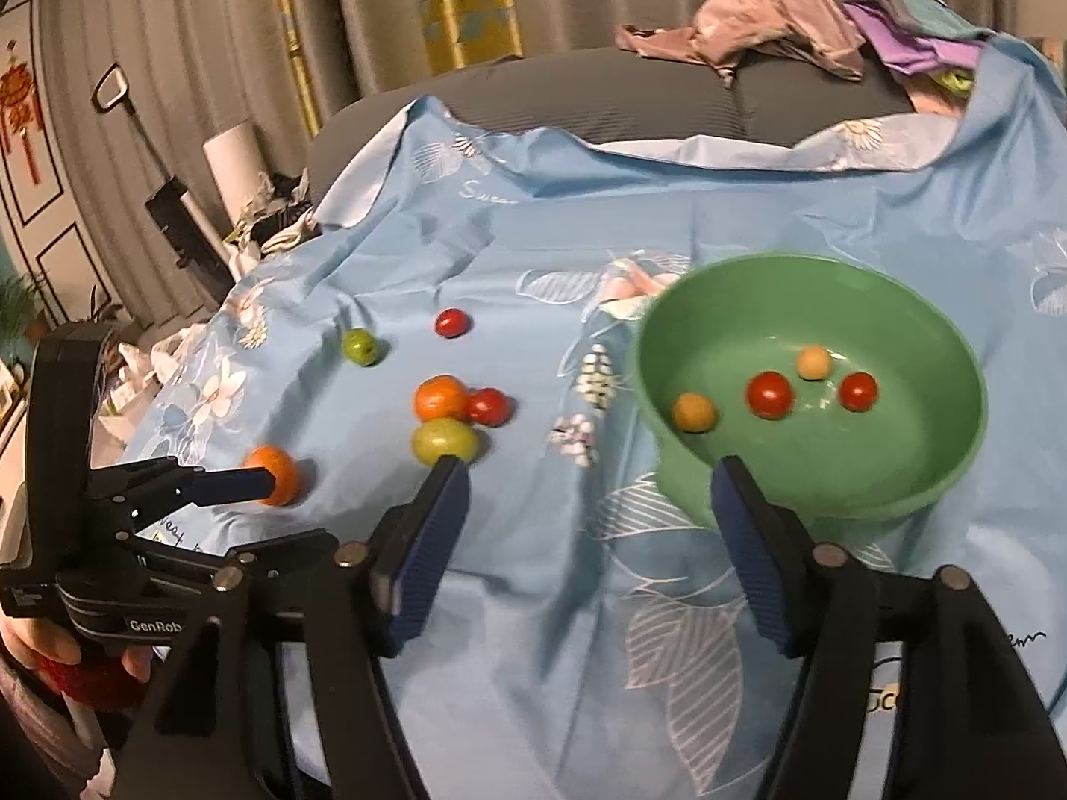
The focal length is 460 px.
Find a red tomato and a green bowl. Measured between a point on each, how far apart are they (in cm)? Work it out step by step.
Red tomato: pixel (769, 393), depth ≈ 27.1 cm
Green bowl: pixel (736, 319), depth ≈ 31.1 cm
Offset across the image ≈ 4.9 cm
Depth offset = 31.1 − 27.1 = 4.0 cm
Straight-line distance = √(offset across the image² + depth offset²) = √(4.9² + 4.0²) = 6.3 cm
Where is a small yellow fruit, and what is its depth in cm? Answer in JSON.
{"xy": [695, 413], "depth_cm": 27.4}
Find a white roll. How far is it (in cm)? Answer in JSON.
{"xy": [234, 157], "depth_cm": 89.0}
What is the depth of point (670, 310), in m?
0.278
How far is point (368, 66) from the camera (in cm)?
86.1
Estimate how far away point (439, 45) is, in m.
0.902
